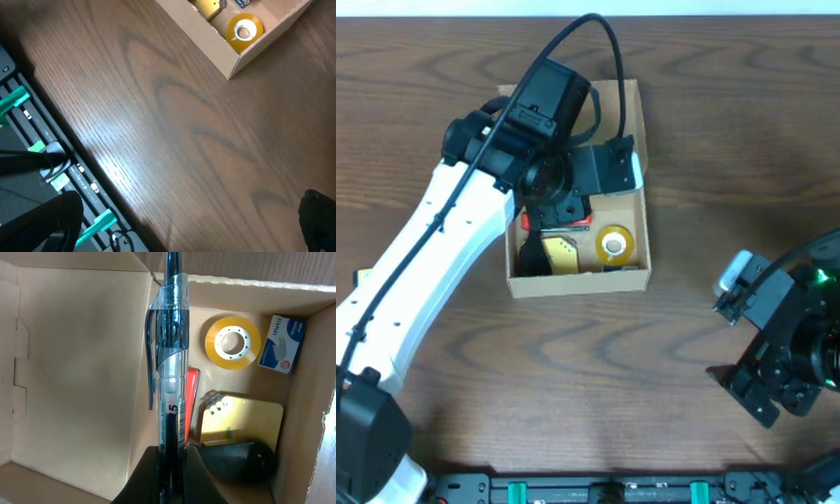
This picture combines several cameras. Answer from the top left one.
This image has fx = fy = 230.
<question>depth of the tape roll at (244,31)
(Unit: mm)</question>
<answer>348 millimetres.</answer>
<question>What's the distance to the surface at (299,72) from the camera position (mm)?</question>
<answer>347 millimetres.</answer>
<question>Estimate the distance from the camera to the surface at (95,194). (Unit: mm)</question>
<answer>348 millimetres.</answer>
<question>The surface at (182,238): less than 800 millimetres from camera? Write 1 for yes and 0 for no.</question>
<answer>1</answer>
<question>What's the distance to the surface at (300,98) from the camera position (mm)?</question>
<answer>344 millimetres.</answer>
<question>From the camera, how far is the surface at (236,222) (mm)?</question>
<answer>340 millimetres.</answer>
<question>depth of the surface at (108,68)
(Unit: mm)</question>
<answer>382 millimetres.</answer>
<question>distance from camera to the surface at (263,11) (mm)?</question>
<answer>359 millimetres.</answer>
